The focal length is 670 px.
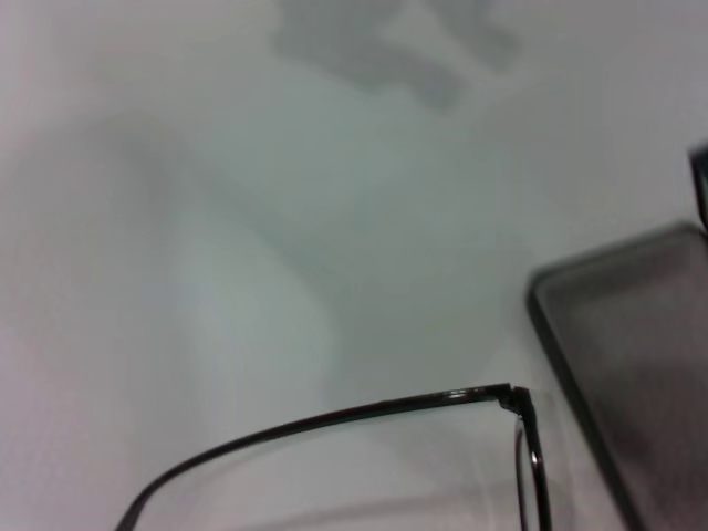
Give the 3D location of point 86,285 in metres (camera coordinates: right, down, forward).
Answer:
(-0.112, 0.008, 0.276)

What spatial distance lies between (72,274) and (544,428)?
19.6cm

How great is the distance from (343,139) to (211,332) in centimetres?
10.1

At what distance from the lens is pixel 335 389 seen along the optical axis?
253 mm

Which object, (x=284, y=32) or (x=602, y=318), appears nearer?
(x=602, y=318)

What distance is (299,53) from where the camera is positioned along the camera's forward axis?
31.2cm

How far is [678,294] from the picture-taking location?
0.835ft

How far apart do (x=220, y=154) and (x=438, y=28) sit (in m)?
0.116

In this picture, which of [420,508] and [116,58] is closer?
[420,508]

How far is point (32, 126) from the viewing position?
0.308 metres

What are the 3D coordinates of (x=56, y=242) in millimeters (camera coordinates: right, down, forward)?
(-128, -10, 284)

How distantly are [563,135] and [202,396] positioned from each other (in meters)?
0.183

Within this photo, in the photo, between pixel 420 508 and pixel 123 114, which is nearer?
pixel 420 508

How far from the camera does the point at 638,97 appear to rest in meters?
0.292

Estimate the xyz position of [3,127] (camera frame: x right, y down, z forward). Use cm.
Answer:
(-16.3, -6.4, 30.9)

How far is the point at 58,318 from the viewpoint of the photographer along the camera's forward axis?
272mm

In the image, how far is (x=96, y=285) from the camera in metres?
0.275

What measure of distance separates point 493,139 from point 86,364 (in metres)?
0.190

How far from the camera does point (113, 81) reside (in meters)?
0.313

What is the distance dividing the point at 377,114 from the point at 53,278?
0.503ft

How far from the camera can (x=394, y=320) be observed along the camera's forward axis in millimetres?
262
